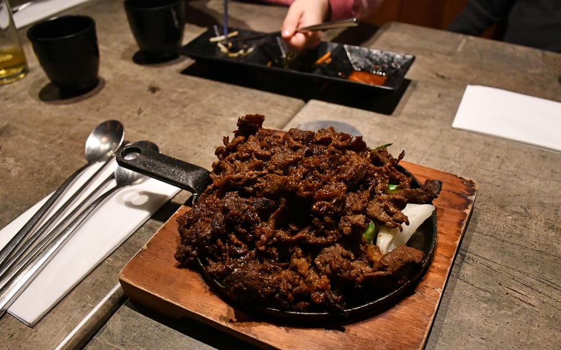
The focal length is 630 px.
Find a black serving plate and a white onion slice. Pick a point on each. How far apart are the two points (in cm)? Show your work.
Black serving plate: pixel (308, 58), depth ≈ 77.4 cm
White onion slice: pixel (408, 230), depth ≈ 48.0 cm
Gap in the image plane ≈ 19.7 cm
Depth gap = 77.4 - 48.0 = 29.4 cm
Distance = sqrt(gap in the image plane^2 + depth gap^2) = sqrt(19.7^2 + 29.4^2) = 35.4 cm
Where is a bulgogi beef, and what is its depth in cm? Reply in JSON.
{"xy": [301, 218], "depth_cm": 46.9}
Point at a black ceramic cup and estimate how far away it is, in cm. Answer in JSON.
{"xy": [67, 51], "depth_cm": 69.6}
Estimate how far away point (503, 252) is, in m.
0.518
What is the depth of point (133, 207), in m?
0.559
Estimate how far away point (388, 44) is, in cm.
85.0
